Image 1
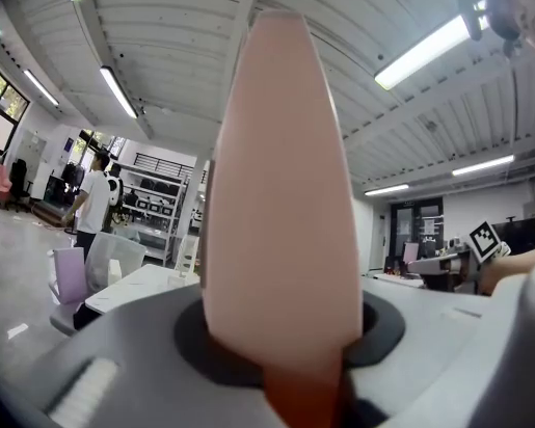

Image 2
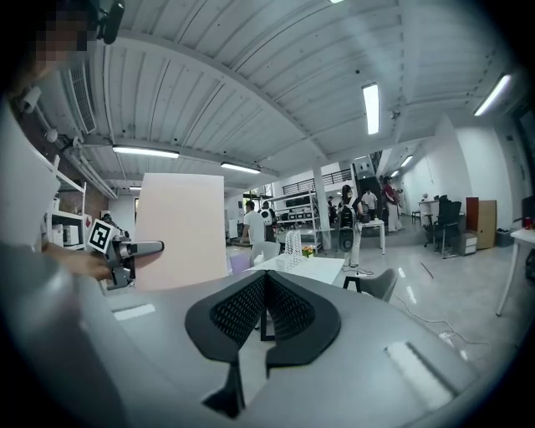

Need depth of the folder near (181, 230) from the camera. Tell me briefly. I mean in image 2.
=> Somewhere near 0.27m.
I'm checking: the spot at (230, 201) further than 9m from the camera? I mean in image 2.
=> no
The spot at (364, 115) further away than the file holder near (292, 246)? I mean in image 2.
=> yes
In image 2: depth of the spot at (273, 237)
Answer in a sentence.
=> The spot at (273, 237) sits about 3.20m away.
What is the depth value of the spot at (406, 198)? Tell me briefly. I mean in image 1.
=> About 3.85m.
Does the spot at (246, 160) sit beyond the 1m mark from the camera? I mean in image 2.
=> yes
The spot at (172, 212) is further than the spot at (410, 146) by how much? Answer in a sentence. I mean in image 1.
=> The gap is 1.11m.
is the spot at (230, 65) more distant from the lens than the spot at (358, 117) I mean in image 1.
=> no
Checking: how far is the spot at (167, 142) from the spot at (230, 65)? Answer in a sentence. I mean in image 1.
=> It comes to 3.14m.
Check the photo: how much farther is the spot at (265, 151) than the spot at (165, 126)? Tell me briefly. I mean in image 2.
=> About 1.56m.
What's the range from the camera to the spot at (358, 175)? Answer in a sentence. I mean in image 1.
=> The depth is 3.58m.
